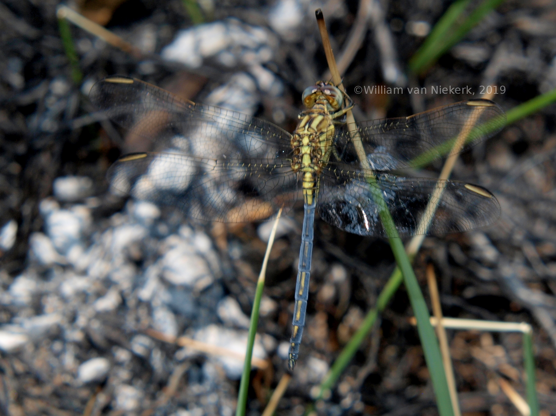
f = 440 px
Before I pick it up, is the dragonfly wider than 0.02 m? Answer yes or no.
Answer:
yes
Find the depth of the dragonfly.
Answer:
about 0.057 m
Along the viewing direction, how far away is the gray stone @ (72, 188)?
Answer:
about 0.078 m
